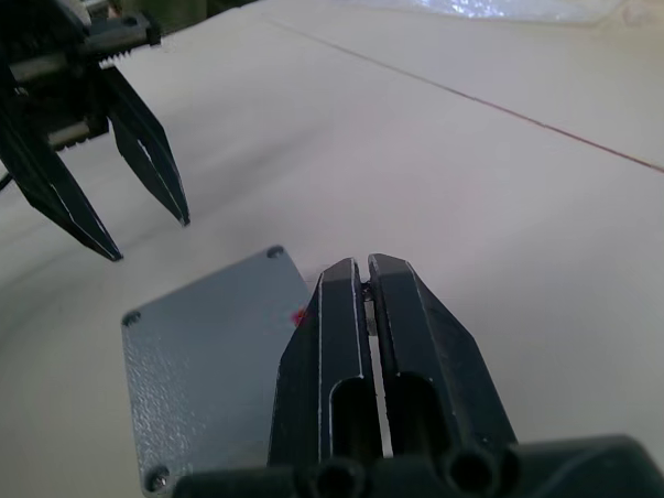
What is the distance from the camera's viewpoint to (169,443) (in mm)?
119

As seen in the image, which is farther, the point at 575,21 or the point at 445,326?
the point at 575,21

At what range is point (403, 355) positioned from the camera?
65 millimetres

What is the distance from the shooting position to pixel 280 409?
6.4cm

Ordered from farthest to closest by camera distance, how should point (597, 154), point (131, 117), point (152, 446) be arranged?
point (597, 154), point (131, 117), point (152, 446)

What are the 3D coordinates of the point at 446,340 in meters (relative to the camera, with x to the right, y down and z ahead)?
(0.018, 0.014, 0.068)

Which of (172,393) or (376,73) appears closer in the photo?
(172,393)

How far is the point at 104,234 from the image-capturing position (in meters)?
0.16

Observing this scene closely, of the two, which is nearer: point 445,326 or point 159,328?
point 445,326

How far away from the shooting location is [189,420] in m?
0.12

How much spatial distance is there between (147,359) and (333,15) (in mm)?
491

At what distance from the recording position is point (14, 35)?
0.14 meters

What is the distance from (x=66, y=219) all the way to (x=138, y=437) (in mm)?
74

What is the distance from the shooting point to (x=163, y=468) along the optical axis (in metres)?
0.11

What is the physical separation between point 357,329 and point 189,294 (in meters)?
0.10

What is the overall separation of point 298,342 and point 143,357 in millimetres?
85

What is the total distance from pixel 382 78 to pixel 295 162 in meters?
0.13

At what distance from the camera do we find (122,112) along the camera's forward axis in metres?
0.17

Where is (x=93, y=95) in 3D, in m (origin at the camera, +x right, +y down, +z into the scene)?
(-0.095, -0.061, 0.169)

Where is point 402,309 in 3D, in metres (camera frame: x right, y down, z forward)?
(0.012, 0.010, 0.072)

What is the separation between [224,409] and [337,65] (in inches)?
14.28

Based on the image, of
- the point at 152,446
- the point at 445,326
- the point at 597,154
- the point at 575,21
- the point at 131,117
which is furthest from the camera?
the point at 575,21

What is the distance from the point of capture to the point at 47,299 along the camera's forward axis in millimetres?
249
